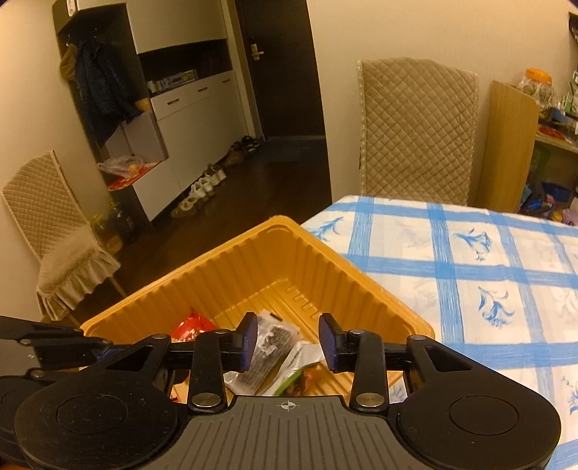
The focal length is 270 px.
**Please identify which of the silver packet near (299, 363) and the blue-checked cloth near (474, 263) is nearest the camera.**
The silver packet.

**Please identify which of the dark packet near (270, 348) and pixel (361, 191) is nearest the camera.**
The dark packet near (270, 348).

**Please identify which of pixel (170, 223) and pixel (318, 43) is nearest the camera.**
Pixel (318, 43).

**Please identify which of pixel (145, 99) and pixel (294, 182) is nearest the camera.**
Pixel (145, 99).

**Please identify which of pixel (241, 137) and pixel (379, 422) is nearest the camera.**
Pixel (379, 422).

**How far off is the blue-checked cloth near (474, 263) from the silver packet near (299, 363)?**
10.0in.

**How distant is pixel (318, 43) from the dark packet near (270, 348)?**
45.6in.

